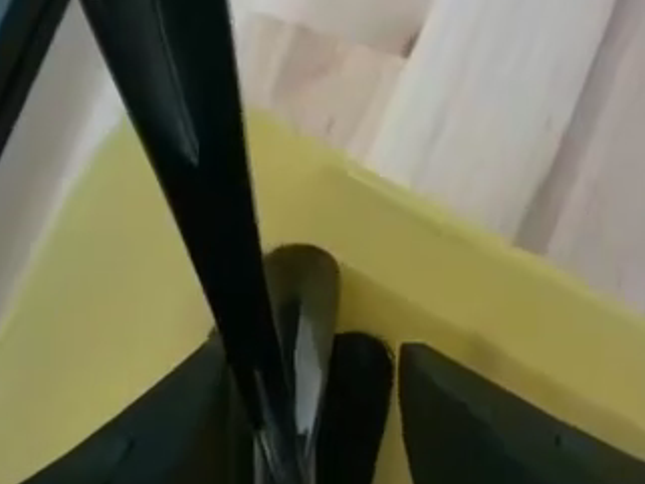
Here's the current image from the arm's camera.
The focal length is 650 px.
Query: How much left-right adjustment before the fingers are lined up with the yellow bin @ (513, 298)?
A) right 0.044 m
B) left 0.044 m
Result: A)
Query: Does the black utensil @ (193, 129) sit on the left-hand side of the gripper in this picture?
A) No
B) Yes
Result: B)
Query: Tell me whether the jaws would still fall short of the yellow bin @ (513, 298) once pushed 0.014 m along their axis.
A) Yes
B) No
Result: A)
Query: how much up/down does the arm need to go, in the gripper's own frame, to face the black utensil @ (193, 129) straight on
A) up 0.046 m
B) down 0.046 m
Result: A)
